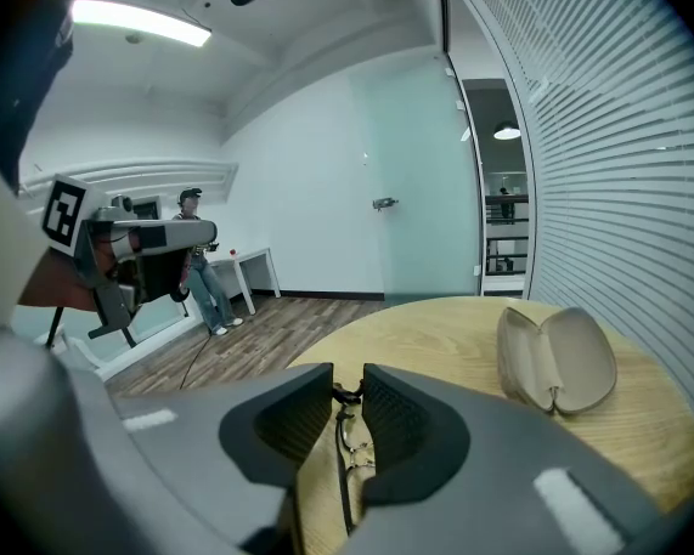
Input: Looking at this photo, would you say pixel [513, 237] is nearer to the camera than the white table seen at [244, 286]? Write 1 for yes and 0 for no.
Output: 1
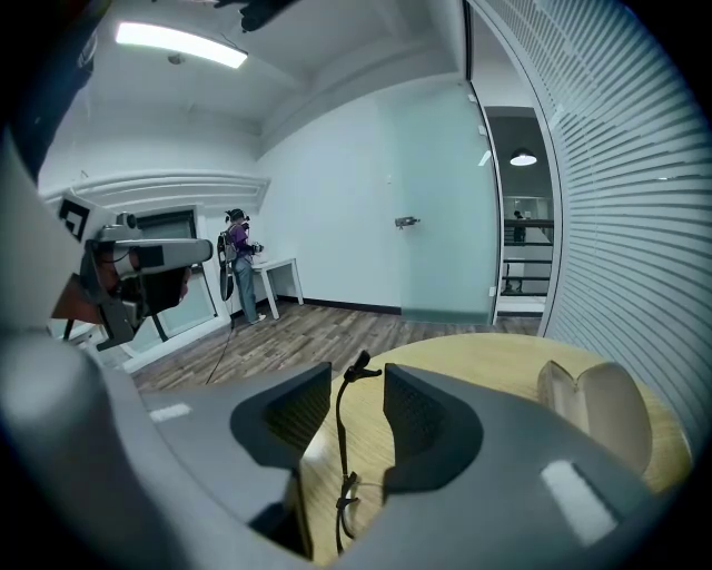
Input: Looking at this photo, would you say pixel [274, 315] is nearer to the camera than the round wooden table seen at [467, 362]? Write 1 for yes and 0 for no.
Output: 0
